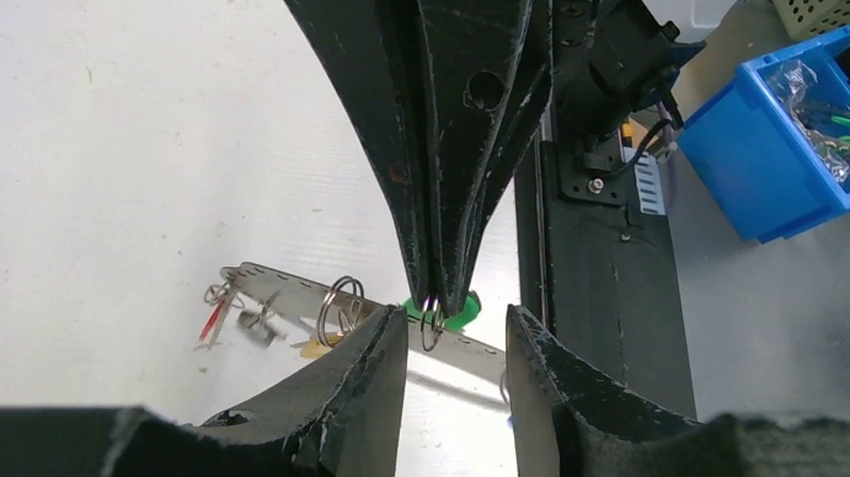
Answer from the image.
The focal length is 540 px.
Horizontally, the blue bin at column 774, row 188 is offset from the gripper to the right.
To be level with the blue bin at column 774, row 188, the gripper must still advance 10.8 in.
